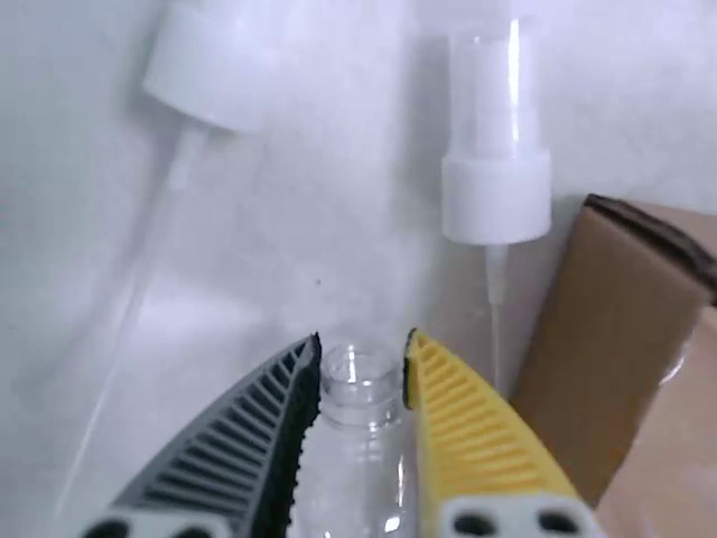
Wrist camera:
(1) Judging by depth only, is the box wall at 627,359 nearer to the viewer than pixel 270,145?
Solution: Yes.
